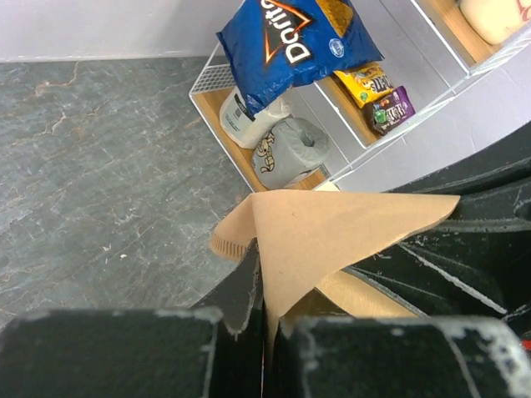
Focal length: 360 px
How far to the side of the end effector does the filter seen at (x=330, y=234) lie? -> 2.0 centimeters to the right
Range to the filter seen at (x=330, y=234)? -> approximately 11.5 centimeters
